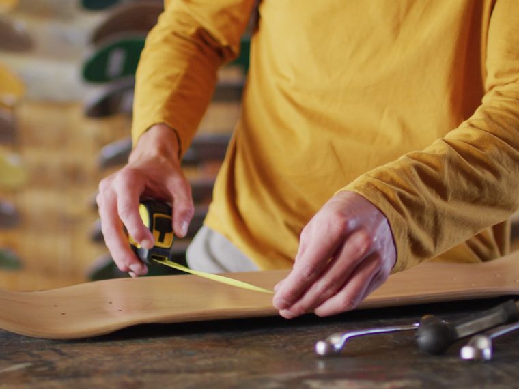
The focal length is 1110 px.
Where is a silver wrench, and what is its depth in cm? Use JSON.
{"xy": [343, 336], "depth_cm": 115.1}
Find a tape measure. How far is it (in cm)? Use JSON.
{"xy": [164, 241], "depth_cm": 142.8}
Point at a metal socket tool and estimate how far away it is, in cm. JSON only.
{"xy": [471, 325], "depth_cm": 115.2}
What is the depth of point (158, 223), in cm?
143.9
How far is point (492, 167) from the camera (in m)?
1.26
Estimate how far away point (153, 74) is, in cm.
163.8
